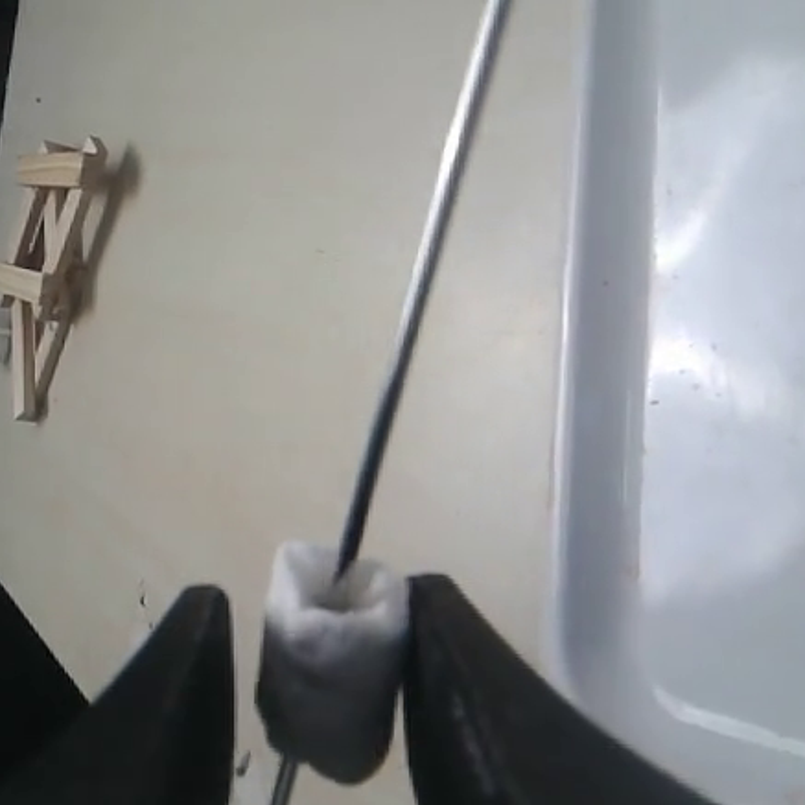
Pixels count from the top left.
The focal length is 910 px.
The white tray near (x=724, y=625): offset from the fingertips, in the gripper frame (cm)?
right by 9.1 cm, down by 4.2 cm and forward by 7.0 cm

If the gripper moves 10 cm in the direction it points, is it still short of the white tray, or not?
nope

